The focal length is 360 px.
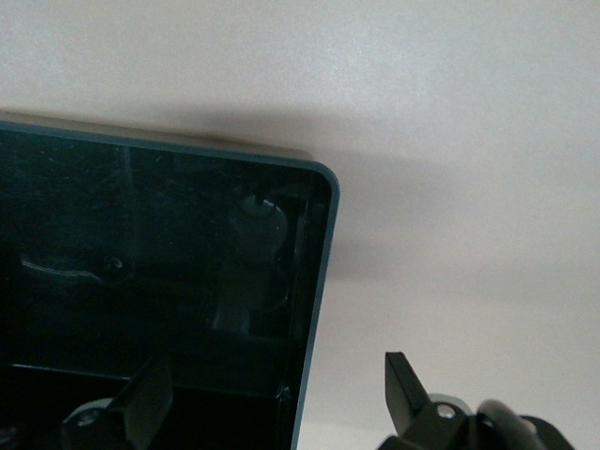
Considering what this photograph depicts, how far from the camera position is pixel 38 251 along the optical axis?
27.9cm

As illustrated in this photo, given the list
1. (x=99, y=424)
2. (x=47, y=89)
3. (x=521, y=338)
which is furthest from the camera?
(x=521, y=338)

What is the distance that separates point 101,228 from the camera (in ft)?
0.892

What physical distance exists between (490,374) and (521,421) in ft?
0.828

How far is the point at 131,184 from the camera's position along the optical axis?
26.0 cm

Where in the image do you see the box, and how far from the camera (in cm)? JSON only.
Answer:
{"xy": [314, 310], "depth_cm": 20.4}

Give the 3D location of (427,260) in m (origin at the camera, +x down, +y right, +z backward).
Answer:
(0.026, 0.097, -0.279)

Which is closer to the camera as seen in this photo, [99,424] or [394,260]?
[99,424]

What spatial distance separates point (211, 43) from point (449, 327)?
0.278m

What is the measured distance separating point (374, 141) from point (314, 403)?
0.777ft

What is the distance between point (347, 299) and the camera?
0.292 metres

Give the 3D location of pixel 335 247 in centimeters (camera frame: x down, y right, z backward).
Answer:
(1.6, 2.5, -27.7)

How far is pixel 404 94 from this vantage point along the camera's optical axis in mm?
240

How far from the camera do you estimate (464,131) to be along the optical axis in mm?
246

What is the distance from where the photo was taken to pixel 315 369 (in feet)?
1.037

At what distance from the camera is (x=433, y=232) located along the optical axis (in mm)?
271

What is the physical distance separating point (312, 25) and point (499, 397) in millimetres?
340

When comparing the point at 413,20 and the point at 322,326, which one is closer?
the point at 413,20
